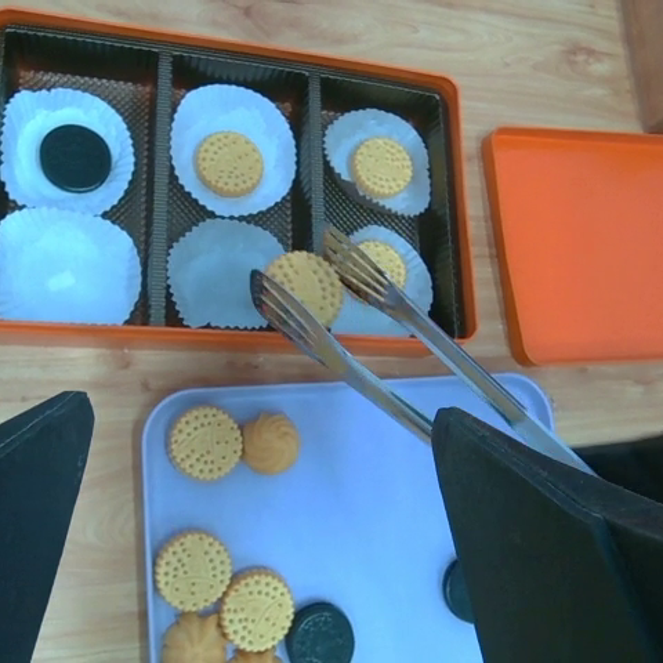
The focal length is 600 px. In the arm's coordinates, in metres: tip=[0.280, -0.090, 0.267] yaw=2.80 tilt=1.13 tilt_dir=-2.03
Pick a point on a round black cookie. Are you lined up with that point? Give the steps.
Round black cookie: at (314, 634)
Where the gripper would land if it went straight down: (171, 453)
Offset right in the image ≈ 0.096 m
Offset up in the image ≈ -0.110 m
Image right, in the arm's axes = (cos(yaw), sin(yaw)) = (cos(2.80), sin(2.80)) = (-0.942, 0.335)
Image up, in the arm's axes = (-sin(yaw), cos(yaw)) = (-0.335, -0.942)
Move = offset right * image right + offset up * image up = 0.096 * (-0.942, 0.335) + (-0.110) * (-0.335, -0.942) = (-0.054, 0.136) m
Goal = tip + move = (0.280, -0.090) + (-0.054, 0.136) = (0.226, 0.046) m
Length of the move = sqrt((-0.054)^2 + 0.136^2) = 0.146 m
Lined up (within 0.02 m)? 0.146 >= 0.02, so no
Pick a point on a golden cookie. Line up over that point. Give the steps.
Golden cookie: at (192, 562)
Where the gripper would land if it went straight down: (171, 453)
Offset right in the image ≈ 0.017 m
Offset up in the image ≈ -0.066 m
Image right, in the arm's axes = (cos(yaw), sin(yaw)) = (cos(2.80), sin(2.80)) = (-0.942, 0.335)
Image up, in the arm's axes = (-sin(yaw), cos(yaw)) = (-0.335, -0.942)
Move = offset right * image right + offset up * image up = 0.017 * (-0.942, 0.335) + (-0.066) * (-0.335, -0.942) = (0.006, 0.068) m
Goal = tip + move = (0.280, -0.090) + (0.006, 0.068) = (0.286, -0.022) m
Length of the move = sqrt(0.006^2 + 0.068^2) = 0.068 m
Lined up already (within 0.02 m)? 0.068 >= 0.02, so no
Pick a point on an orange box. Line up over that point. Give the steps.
Orange box: at (127, 62)
Where the gripper would land if it went straight down: (171, 453)
Offset right in the image ≈ -0.047 m
Offset up in the image ≈ 0.254 m
Image right, in the arm's axes = (cos(yaw), sin(yaw)) = (cos(2.80), sin(2.80)) = (-0.942, 0.335)
Image up, in the arm's axes = (-sin(yaw), cos(yaw)) = (-0.335, -0.942)
Move = offset right * image right + offset up * image up = -0.047 * (-0.942, 0.335) + 0.254 * (-0.335, -0.942) = (-0.041, -0.255) m
Goal = tip + move = (0.280, -0.090) + (-0.041, -0.255) = (0.239, -0.345) m
Length of the move = sqrt((-0.041)^2 + (-0.255)^2) = 0.258 m
Lined up already (within 0.02 m)? 0.258 >= 0.02, so no
